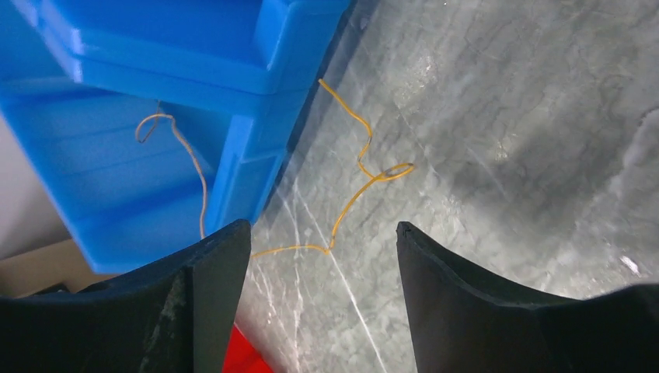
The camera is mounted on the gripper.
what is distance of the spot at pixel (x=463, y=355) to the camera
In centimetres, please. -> Close to 7.0 centimetres.
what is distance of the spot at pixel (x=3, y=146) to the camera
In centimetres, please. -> Close to 39.7 centimetres.
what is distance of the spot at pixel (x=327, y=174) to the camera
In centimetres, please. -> Close to 21.3 centimetres.
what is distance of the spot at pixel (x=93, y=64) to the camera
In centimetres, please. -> Close to 11.9 centimetres.
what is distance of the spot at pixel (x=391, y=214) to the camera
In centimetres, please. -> Close to 19.2 centimetres.
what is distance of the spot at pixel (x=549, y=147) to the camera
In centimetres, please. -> Close to 13.2 centimetres.
